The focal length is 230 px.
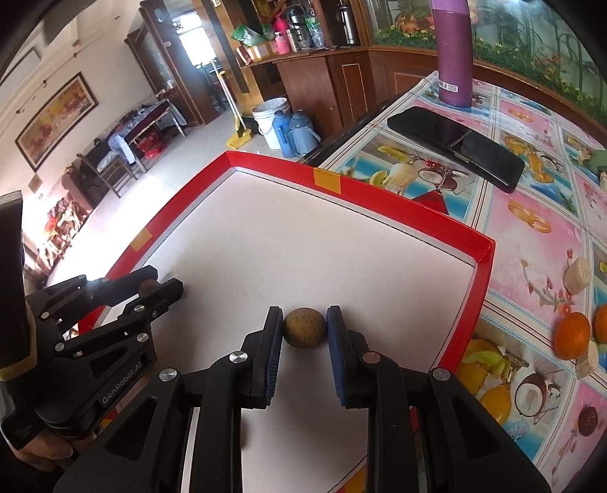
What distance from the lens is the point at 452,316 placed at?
0.357 feet

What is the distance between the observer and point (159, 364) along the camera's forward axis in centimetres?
13.6

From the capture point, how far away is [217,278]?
16.8 centimetres

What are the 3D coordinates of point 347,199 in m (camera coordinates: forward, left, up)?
(0.168, -0.034, 0.040)

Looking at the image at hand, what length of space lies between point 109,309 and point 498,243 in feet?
1.234

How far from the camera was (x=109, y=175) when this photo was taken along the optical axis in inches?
90.13

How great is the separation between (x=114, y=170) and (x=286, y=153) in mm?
2662

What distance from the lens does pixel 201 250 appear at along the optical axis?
0.625 feet

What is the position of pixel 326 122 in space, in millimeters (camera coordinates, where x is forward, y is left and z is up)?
(1379, -167, 871)

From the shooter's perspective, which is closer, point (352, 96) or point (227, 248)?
point (227, 248)

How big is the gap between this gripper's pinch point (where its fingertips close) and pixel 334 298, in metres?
0.021

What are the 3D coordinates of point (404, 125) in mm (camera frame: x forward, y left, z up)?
(227, -122, 151)

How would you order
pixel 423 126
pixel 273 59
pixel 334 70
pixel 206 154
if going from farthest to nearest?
pixel 206 154 > pixel 273 59 > pixel 334 70 > pixel 423 126

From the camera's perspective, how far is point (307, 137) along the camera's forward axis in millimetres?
1403

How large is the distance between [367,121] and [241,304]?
10.24 inches

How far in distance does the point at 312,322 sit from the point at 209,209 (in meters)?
0.168

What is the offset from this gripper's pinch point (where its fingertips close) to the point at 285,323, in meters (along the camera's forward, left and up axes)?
(-0.015, 0.010, 0.001)

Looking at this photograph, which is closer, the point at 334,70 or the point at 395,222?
the point at 395,222

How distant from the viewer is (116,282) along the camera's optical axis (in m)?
0.137

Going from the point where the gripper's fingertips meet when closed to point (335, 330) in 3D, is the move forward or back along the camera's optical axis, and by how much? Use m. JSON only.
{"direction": "back", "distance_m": 0.035}

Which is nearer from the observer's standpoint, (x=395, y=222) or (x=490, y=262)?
(x=490, y=262)

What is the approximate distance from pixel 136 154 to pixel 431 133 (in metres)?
3.661

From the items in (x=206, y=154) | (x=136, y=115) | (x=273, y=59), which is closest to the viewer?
(x=273, y=59)

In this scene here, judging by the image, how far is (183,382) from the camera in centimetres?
6.3

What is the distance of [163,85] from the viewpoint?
2.814m

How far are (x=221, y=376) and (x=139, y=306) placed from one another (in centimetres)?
9.3

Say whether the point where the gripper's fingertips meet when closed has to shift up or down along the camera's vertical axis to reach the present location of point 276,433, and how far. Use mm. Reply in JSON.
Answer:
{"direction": "down", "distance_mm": 60}
